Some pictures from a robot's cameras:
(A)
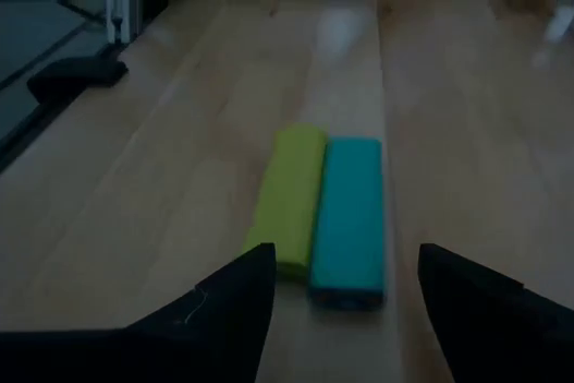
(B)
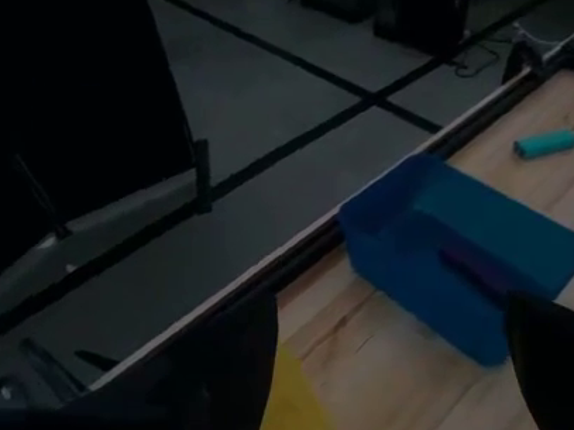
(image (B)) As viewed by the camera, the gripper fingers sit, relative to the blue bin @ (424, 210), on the left.
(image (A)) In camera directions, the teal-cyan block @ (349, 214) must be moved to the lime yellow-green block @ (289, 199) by 23 mm to the left, 6 mm up and 6 mm forward.
